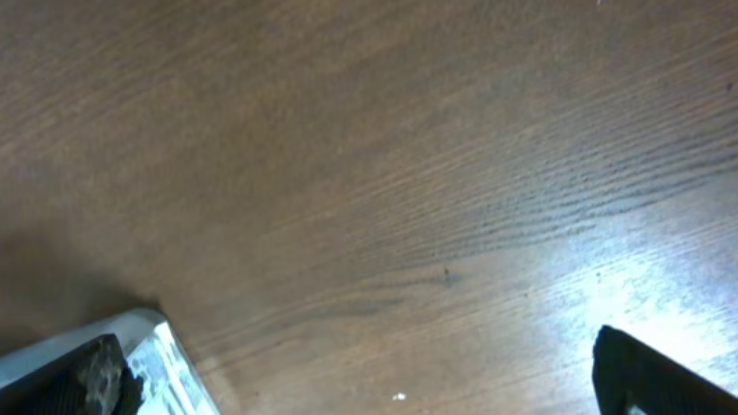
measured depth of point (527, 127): 24 cm
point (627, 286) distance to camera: 26 cm
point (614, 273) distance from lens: 26 cm
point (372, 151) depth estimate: 24 cm
